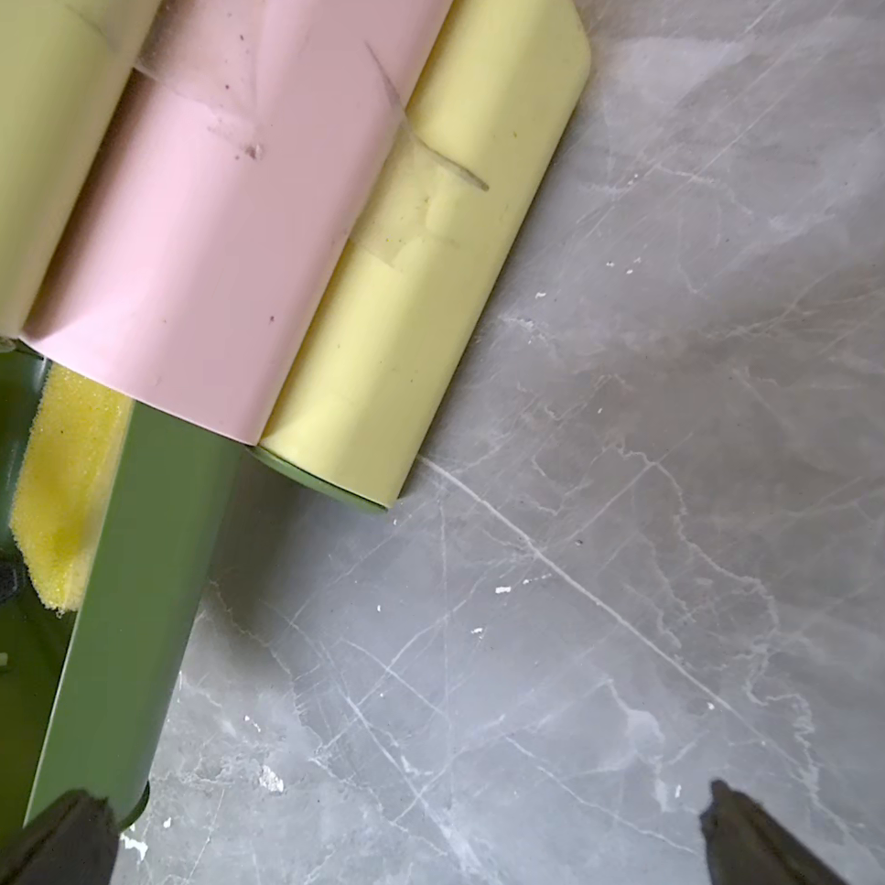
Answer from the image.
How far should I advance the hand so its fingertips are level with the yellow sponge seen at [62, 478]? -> about 165 millimetres
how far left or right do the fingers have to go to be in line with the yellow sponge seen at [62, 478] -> left by 138 millimetres
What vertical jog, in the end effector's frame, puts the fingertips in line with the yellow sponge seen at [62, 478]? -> down by 29 millimetres
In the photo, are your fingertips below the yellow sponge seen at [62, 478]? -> yes
